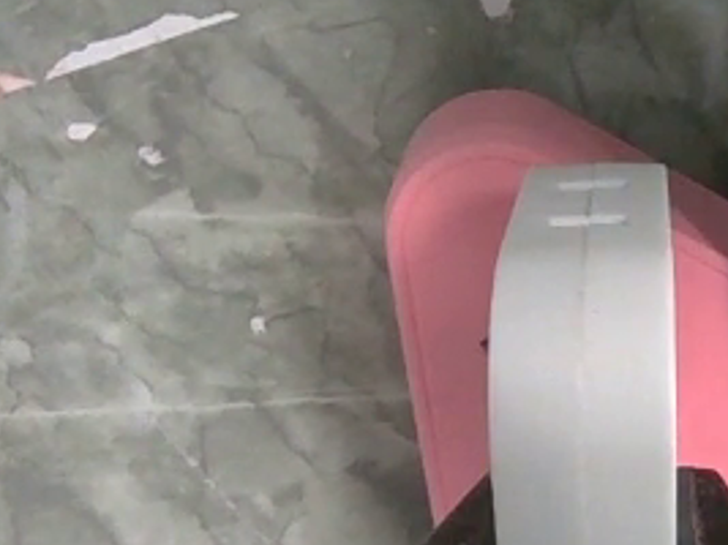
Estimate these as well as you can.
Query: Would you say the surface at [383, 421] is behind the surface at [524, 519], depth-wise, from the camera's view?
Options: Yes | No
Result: Yes
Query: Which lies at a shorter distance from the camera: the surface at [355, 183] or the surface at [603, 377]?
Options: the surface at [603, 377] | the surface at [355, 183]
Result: the surface at [603, 377]
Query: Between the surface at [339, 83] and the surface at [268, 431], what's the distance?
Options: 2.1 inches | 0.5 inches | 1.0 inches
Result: 2.1 inches
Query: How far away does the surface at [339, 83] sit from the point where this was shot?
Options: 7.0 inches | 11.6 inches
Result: 7.0 inches
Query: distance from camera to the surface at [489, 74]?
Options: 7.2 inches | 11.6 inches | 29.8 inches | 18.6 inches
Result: 7.2 inches
